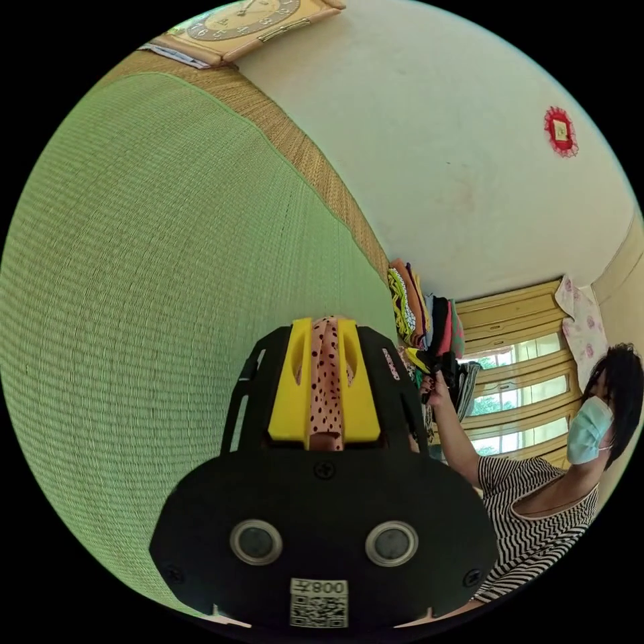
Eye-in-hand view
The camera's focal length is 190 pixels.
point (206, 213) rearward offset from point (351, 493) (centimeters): 12.1
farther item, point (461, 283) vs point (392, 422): point (461, 283)
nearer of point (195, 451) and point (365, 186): point (195, 451)
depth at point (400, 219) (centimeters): 73.0
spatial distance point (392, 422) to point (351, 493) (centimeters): 3.2
